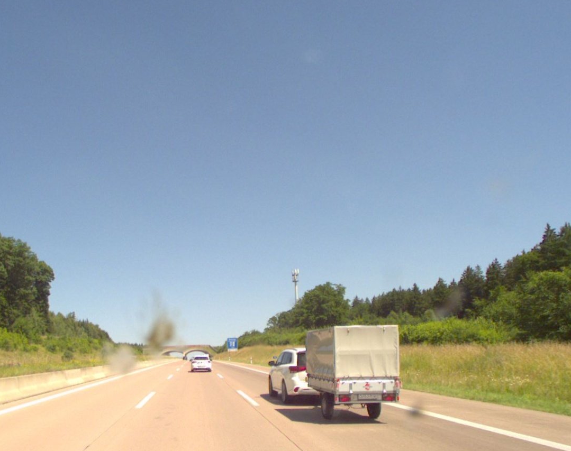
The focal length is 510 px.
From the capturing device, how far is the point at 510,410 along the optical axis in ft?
43.4

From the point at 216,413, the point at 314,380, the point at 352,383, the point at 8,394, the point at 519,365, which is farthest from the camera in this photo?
the point at 519,365

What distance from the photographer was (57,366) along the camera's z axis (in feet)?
74.7

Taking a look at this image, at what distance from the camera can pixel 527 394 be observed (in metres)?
17.5

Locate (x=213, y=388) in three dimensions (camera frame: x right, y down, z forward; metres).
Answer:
(-3.08, 6.69, 20.78)

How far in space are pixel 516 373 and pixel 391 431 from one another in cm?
1365

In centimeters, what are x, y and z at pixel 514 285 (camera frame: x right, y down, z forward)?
(2885, 830, 7393)

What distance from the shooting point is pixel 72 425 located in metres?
9.78

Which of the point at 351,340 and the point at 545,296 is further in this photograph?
the point at 545,296

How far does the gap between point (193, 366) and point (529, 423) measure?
3237cm

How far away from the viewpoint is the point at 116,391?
767 inches

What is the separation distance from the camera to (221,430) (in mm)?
9428

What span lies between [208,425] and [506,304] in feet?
218

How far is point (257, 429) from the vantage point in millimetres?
9565

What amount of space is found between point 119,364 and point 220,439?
118 ft

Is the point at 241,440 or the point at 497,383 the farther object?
the point at 497,383

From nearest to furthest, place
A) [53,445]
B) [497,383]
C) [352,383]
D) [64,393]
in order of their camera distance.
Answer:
[53,445] → [352,383] → [64,393] → [497,383]

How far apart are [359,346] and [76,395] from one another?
1245 cm

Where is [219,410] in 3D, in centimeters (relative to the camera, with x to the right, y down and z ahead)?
(-172, 471, 1280)

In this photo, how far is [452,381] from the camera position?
22574 millimetres

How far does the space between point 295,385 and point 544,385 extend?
9254mm

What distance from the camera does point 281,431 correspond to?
30.8 feet
